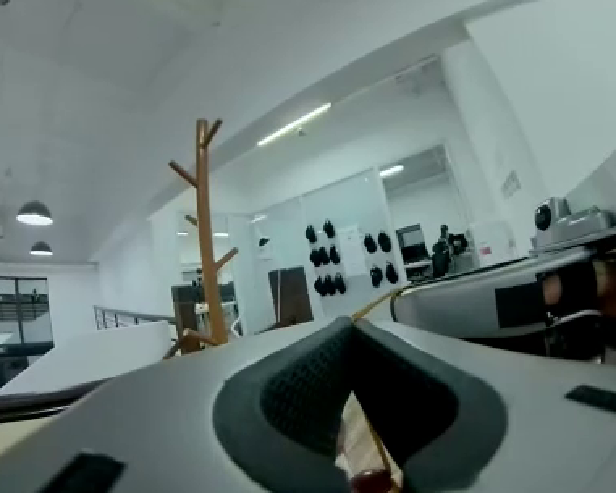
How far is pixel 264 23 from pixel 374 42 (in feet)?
3.37

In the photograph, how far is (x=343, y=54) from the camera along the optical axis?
95.8 cm

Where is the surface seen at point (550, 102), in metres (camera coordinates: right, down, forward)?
(0.885, -0.494, 0.522)

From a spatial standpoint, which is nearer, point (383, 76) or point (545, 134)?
point (545, 134)

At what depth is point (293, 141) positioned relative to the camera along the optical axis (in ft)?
12.29

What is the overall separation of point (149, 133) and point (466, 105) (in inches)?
131.44

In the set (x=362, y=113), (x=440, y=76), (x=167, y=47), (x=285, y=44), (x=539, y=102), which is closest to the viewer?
(x=539, y=102)

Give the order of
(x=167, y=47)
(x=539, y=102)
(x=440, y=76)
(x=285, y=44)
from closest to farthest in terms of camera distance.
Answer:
(x=539, y=102)
(x=285, y=44)
(x=167, y=47)
(x=440, y=76)

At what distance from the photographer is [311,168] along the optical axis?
3.56 meters

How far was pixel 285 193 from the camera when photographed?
3889 mm

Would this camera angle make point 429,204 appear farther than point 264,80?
Yes

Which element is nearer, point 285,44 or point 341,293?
point 285,44

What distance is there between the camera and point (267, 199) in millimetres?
4137

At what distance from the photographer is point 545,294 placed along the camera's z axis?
0.263ft

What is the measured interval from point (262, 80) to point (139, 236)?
10.223 ft

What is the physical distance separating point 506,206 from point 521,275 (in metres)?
1.91

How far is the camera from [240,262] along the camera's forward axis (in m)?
4.13

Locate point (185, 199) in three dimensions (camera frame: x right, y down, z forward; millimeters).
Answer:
(-1858, -646, 3492)

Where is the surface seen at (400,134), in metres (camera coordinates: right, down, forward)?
(1.168, -1.417, 2.737)

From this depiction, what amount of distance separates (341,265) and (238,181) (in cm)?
249.2

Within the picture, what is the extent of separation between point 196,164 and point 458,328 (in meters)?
0.68

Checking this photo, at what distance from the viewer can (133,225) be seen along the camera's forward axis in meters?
3.21

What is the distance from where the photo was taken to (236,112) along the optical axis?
145.3 centimetres
